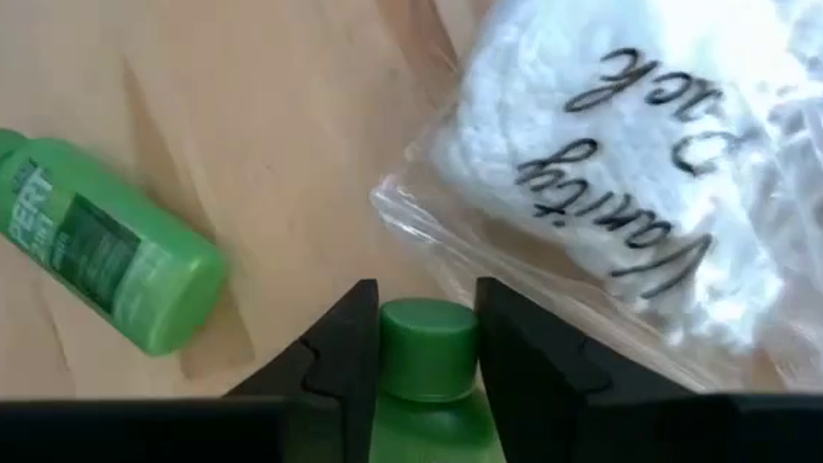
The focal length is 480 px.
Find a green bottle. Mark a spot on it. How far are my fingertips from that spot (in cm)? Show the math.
Where the fingertips would meet: pixel (435, 295), depth ≈ 10.9 cm
Green bottle: pixel (124, 255), depth ≈ 13.6 cm
Forward = object depth − fingertip depth = 13.6 − 10.9 = 2.7 cm
Right of the fingertips ≈ -8.7 cm
Down from the fingertips ≈ -0.7 cm
Distance = √(forward² + right² + down²) = √(2.7² + (-8.7)² + (-0.7)²) = 9.1 cm
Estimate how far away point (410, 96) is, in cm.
13.1
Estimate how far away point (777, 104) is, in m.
0.090
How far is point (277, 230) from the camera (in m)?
0.146
